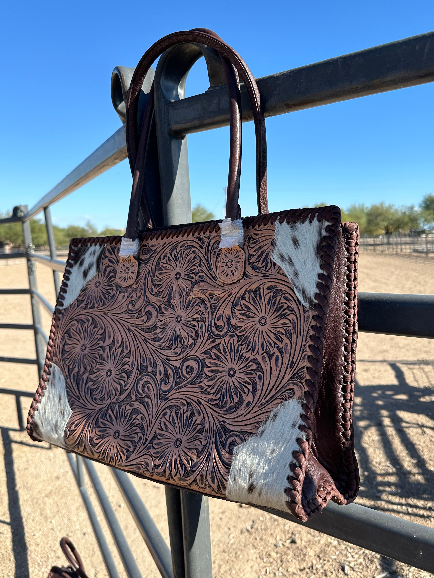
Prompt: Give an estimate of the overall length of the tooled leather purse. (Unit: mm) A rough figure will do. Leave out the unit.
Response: 500

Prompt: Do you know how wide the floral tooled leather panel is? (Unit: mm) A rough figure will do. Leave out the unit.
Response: 324

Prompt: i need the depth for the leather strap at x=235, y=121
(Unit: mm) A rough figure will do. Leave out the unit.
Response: 548

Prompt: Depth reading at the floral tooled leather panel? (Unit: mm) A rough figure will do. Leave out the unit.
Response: 572

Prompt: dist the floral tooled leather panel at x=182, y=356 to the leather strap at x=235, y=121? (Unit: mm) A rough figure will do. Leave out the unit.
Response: 263

